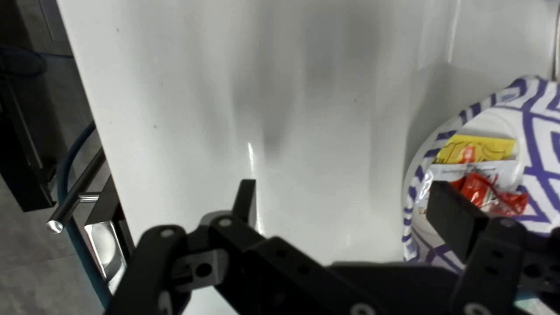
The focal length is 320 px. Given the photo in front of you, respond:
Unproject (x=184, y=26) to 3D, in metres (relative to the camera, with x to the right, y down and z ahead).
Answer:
(-0.047, -0.063, 0.154)

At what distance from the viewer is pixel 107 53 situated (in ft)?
0.490

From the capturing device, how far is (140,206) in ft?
0.596

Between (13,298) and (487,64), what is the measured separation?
1470mm

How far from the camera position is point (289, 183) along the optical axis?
0.203 m

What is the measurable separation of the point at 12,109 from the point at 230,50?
2.912ft

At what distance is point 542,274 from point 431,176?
0.364 ft

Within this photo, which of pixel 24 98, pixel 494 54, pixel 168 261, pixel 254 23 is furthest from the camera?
pixel 24 98

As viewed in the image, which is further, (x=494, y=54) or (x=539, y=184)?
(x=539, y=184)

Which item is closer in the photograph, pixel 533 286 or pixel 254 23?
pixel 533 286

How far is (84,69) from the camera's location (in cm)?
14.9

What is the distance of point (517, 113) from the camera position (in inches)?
8.39

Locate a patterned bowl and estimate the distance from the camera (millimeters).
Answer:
(539,171), 231 millimeters

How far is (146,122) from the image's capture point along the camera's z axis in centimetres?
16.5

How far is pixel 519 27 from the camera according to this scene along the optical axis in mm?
205

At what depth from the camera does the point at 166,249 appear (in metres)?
0.099

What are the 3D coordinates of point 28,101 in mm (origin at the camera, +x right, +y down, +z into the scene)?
(-692, -157, 877)

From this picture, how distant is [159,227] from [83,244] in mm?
204
